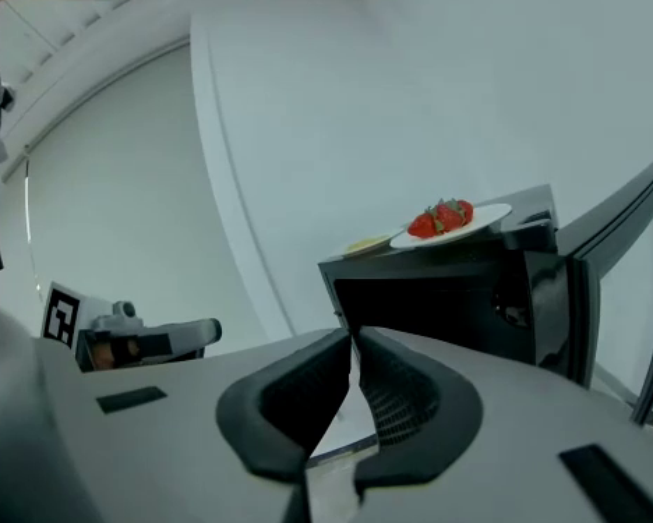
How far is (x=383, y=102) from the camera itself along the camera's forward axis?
2.463 feet

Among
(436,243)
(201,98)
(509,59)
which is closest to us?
(436,243)

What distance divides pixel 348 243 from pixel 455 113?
28.30 inches

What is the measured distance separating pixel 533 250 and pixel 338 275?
308 mm

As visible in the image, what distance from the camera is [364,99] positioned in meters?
0.750

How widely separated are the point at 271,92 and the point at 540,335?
108.7 cm

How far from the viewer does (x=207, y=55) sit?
0.696 metres

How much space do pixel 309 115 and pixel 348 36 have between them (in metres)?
0.559

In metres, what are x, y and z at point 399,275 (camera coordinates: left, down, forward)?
(-0.094, 0.020, 0.264)

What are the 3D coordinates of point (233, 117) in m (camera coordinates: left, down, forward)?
(0.414, -0.585, 0.743)

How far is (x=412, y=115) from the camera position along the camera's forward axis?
0.757m

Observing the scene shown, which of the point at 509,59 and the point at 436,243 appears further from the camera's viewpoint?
the point at 509,59

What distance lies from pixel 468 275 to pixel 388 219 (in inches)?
25.50

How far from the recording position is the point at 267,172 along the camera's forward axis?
772 millimetres

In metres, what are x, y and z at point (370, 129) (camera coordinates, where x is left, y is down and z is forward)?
(-0.175, -0.556, 0.763)

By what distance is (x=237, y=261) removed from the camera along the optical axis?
0.797m

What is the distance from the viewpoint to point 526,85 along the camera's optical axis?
0.328 m

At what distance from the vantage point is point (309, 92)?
2.436 feet

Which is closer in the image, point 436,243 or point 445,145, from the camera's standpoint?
point 436,243

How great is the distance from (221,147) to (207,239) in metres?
0.390

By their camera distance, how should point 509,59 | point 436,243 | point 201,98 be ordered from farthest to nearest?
point 201,98
point 509,59
point 436,243

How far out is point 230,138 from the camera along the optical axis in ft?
2.465
